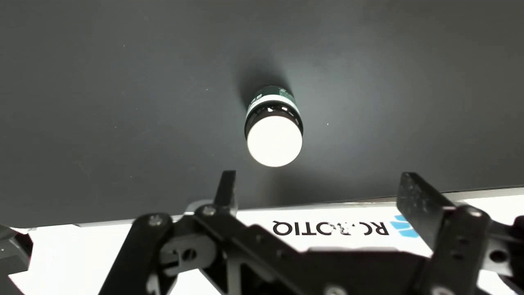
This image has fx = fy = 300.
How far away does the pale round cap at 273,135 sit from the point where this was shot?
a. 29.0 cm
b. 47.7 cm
a.
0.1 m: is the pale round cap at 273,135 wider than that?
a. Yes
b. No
b.
